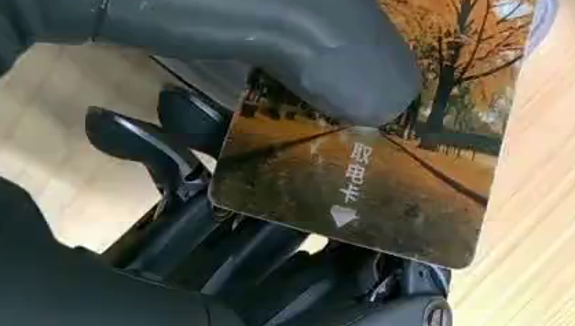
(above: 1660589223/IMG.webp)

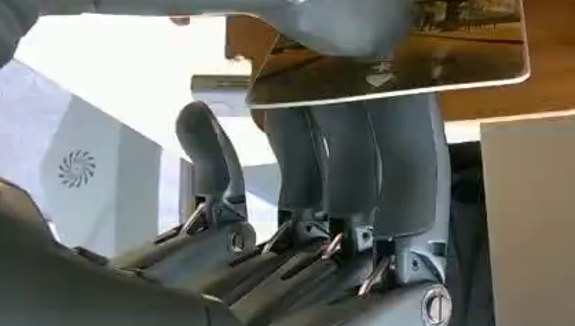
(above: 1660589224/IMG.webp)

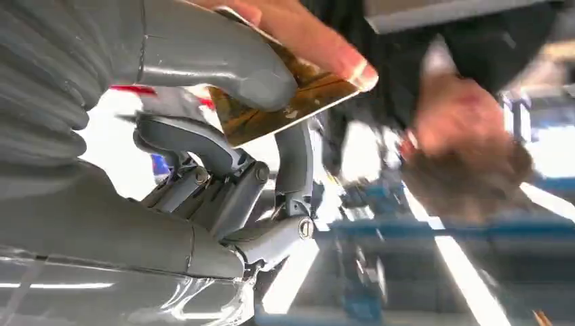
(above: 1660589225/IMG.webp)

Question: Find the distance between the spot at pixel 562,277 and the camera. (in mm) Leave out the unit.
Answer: 2696

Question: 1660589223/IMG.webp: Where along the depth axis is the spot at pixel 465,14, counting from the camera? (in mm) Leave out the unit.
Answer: 125

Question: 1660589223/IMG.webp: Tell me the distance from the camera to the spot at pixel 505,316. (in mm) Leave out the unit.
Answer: 256

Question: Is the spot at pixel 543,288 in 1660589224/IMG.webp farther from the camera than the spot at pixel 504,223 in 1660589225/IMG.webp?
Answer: no

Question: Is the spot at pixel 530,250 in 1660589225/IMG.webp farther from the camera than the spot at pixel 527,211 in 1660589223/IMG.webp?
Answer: yes

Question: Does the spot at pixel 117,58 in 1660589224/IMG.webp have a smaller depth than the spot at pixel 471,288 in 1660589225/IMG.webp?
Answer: yes

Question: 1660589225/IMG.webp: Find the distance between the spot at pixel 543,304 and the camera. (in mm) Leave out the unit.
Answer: 2467

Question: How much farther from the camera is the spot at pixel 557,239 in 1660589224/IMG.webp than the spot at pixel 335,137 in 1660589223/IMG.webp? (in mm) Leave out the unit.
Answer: 179

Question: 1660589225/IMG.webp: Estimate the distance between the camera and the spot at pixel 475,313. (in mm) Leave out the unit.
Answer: 2058

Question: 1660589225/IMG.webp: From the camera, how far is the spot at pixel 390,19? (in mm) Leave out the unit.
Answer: 178

